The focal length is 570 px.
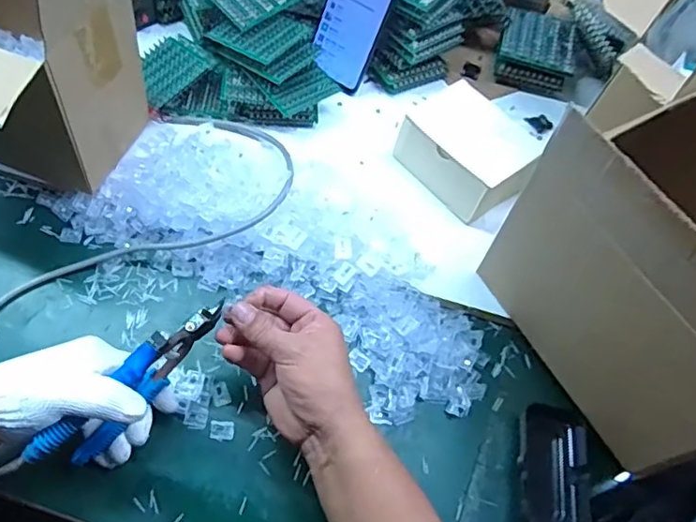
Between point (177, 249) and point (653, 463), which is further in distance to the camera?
point (177, 249)

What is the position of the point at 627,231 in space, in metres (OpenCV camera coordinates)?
(0.180, -0.018, 0.415)

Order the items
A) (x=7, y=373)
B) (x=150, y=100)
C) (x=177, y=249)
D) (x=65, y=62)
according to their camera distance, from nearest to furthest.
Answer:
(x=7, y=373)
(x=65, y=62)
(x=177, y=249)
(x=150, y=100)

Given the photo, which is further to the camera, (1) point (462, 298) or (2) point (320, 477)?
(1) point (462, 298)

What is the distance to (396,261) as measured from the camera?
1.885 ft

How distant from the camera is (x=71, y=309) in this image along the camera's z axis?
524mm

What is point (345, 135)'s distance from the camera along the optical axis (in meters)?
0.668

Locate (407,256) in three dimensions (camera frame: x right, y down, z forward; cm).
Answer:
(5.5, -0.3, 58.0)

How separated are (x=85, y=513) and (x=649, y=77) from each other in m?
0.599

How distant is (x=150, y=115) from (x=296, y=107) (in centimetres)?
16.6

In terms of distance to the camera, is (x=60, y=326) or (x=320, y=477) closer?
(x=320, y=477)

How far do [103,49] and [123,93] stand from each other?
2.52 inches

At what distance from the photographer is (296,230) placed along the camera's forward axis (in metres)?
0.566

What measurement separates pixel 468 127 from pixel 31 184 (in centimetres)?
46.6

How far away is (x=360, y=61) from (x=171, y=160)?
0.254 meters

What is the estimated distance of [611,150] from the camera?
15.89 inches

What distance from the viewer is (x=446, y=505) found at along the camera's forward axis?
0.503 meters

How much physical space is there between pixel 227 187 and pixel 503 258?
26.9 centimetres

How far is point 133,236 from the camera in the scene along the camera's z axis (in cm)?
56.2

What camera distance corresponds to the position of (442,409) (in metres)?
0.539

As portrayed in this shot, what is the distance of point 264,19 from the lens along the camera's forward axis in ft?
2.092

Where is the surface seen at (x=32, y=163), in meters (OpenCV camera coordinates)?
(-0.374, -0.116, 0.633)

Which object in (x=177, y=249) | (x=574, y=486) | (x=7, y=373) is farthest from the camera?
(x=177, y=249)
